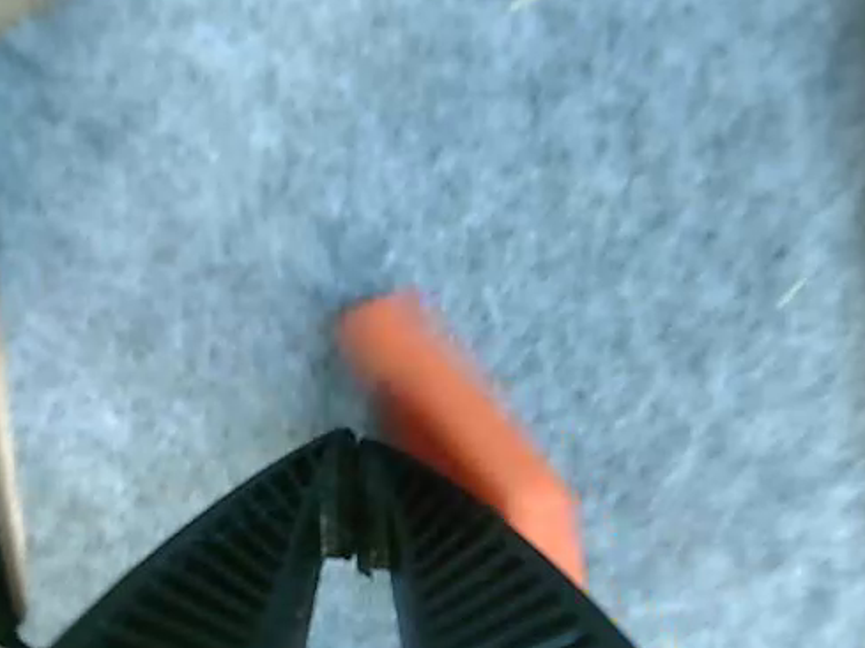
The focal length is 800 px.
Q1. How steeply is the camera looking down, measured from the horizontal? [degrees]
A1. About 69°

